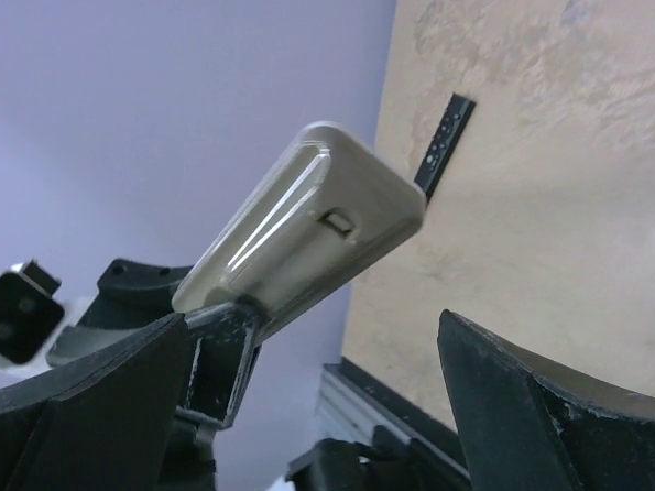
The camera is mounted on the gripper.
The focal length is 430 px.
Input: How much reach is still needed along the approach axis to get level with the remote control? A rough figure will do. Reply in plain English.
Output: The approach-axis offset between the TCP and the remote control is 39 centimetres.
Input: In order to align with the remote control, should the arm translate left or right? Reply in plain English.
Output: To center on the remote control, the arm must translate right.
